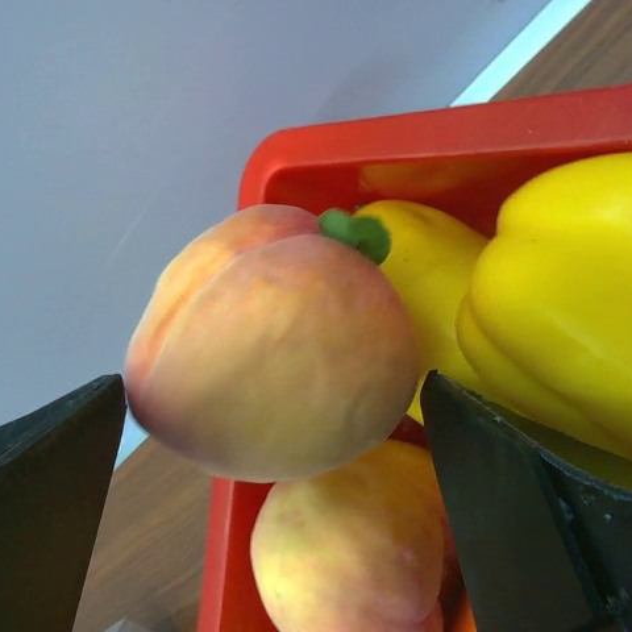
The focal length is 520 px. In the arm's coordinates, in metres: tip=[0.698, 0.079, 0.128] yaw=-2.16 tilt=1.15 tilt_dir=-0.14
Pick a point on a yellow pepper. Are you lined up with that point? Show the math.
Yellow pepper: at (572, 325)
Where the gripper would land if lowered straight down: (271, 386)
Offset right in the picture ~ 0.077 m
Offset up in the picture ~ 0.013 m
Picture right, in the arm's axes = (cos(yaw), sin(yaw)) = (cos(-2.16), sin(-2.16)) = (-0.556, -0.831)
Picture up, in the arm's axes = (-sin(yaw), cos(yaw)) = (0.831, -0.556)
Move = offset right * picture right + offset up * picture up = 0.077 * (-0.556, -0.831) + 0.013 * (0.831, -0.556) = (-0.032, -0.071) m
Goal = tip + move = (0.698, 0.079) + (-0.032, -0.071) = (0.666, 0.008) m
Distance to move = sqrt((-0.032)**2 + (-0.071)**2) = 0.078 m
Lined up (within 0.02 m)? 0.078 >= 0.02, so no
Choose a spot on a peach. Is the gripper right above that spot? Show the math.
Peach: at (273, 362)
Where the gripper would land if lowered straight down: (271, 386)
Offset right in the picture ~ 0.025 m
Offset up in the picture ~ 0.006 m
Picture right, in the arm's axes = (cos(yaw), sin(yaw)) = (cos(-2.16), sin(-2.16)) = (-0.556, -0.831)
Picture up, in the arm's axes = (-sin(yaw), cos(yaw)) = (0.831, -0.556)
Move = offset right * picture right + offset up * picture up = 0.025 * (-0.556, -0.831) + 0.006 * (0.831, -0.556) = (-0.009, -0.024) m
Goal = tip + move = (0.698, 0.079) + (-0.009, -0.024) = (0.689, 0.055) m
Distance to move = sqrt((-0.009)**2 + (-0.024)**2) = 0.026 m
Lined up (within 0.02 m)? 0.026 >= 0.02, so no
